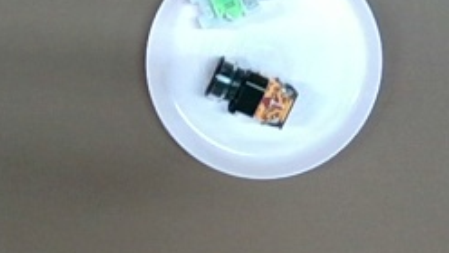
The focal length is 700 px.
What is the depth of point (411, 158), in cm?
57.8
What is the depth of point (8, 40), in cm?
55.2
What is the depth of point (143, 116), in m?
0.567
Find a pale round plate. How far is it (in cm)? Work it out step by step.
Position in the image: (312, 37)
Opposite edges: (147, 61), (381, 61)
Size in the image = 381 − 147 = 234 px
Real size ≈ 18.4 cm
Distance from the camera = focal length × real size ÷ size in the image = 700 × 18.4 ÷ 234 = 55.0 cm
